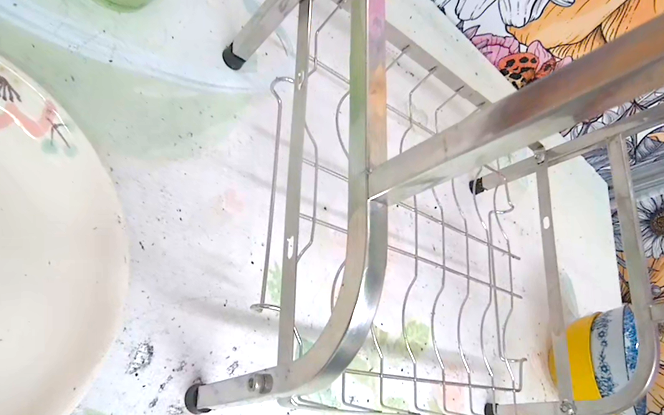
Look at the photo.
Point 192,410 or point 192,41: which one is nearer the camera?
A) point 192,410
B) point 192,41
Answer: A) point 192,410
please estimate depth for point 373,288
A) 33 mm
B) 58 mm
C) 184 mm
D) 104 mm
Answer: C) 184 mm
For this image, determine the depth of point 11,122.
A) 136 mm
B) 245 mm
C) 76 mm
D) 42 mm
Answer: B) 245 mm
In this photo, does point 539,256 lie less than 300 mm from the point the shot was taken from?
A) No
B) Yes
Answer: A) No
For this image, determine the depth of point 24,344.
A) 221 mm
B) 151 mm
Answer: A) 221 mm
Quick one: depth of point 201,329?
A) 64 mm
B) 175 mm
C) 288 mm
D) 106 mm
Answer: C) 288 mm
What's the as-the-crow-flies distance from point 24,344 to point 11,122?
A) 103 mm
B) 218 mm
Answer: A) 103 mm
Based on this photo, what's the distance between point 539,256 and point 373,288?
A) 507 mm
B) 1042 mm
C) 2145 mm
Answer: A) 507 mm
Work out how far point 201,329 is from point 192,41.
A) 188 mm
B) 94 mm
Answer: A) 188 mm
